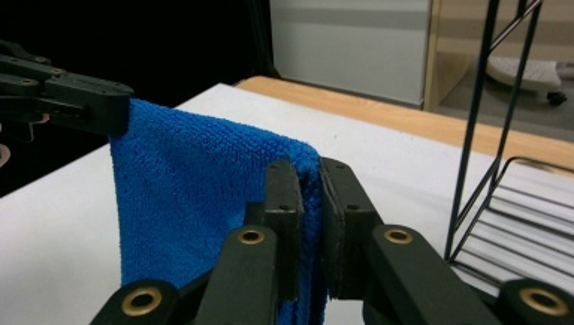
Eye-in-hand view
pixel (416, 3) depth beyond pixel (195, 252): 1.174 m
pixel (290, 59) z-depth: 1.949 m
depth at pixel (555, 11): 1.089 m
